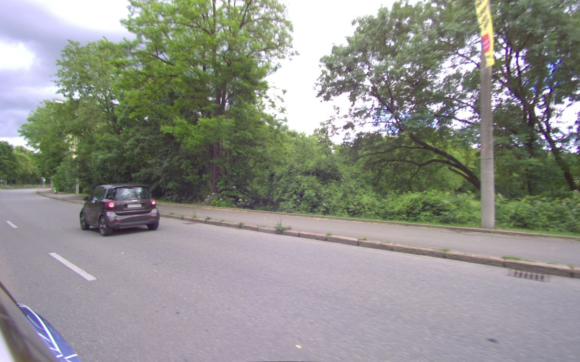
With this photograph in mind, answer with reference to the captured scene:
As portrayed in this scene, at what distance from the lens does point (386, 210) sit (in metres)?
10.7

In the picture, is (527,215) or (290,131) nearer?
(527,215)

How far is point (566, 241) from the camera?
6.17m

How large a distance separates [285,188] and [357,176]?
341cm

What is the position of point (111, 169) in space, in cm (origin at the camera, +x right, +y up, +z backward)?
(-1511, 89, -2624)

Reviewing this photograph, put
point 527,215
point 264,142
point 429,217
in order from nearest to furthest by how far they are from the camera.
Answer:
point 527,215 < point 429,217 < point 264,142

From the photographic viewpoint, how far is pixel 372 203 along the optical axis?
11.5 metres

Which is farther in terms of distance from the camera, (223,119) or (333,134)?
(333,134)

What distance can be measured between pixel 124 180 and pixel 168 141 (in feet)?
17.2

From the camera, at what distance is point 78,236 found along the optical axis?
8.67 m

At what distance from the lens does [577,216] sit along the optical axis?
7.62 m

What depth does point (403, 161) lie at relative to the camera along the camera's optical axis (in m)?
23.9

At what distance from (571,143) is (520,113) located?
432 centimetres

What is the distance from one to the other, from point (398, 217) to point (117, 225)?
28.8ft

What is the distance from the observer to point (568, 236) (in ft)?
21.3

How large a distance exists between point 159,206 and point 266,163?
963cm

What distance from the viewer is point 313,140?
50.5 m

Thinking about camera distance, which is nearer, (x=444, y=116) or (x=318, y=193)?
(x=318, y=193)

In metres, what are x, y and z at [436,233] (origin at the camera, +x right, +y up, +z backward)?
(3.76, -1.29, -7.48)

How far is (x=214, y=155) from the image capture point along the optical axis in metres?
16.8

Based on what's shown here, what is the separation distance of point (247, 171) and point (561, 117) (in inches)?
681

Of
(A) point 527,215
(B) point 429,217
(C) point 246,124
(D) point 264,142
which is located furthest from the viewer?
(C) point 246,124

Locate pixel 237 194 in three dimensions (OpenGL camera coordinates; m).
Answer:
(-2.54, -0.75, -16.03)
